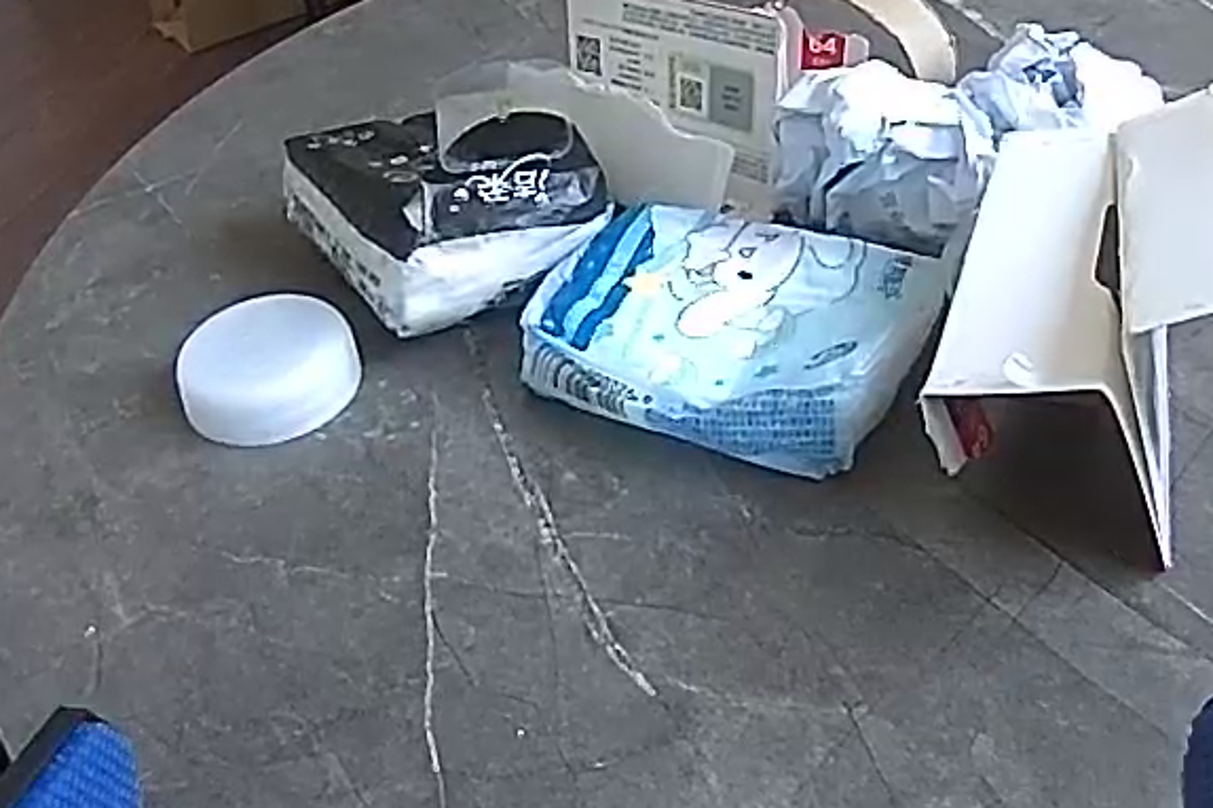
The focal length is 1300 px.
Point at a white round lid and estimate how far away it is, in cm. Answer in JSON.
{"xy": [267, 366], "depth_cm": 25.9}
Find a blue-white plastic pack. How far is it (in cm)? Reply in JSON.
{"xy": [749, 339], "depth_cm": 25.5}
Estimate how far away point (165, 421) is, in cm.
26.6
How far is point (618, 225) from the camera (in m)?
0.282
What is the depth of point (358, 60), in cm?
41.4
